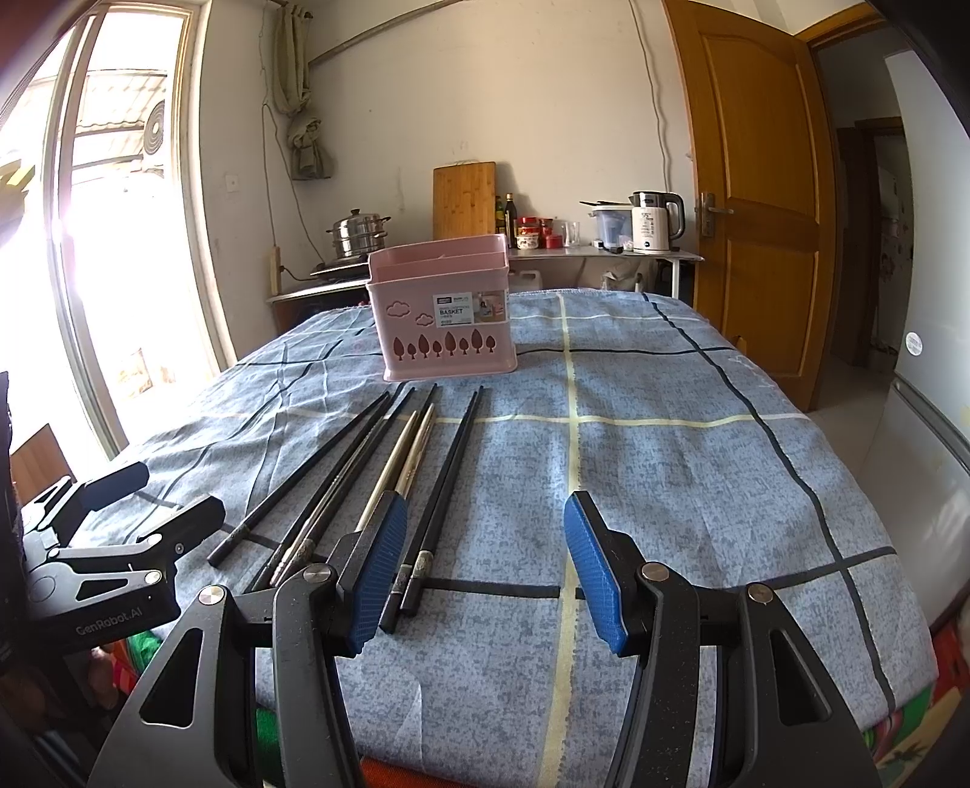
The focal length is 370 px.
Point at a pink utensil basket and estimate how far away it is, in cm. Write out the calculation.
Position in the image: (439, 296)
Endpoints: (375, 315), (507, 302)
Span in the image = sqrt((507 - 375)**2 + (315 - 302)**2) = 133 px
Real span ~ 13.7 cm
Distance = focal length * real span / span in the image = 370 * 13.7 / 133 = 38.1 cm
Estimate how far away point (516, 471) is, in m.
0.243
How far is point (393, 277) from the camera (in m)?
0.390
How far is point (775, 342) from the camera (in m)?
1.288
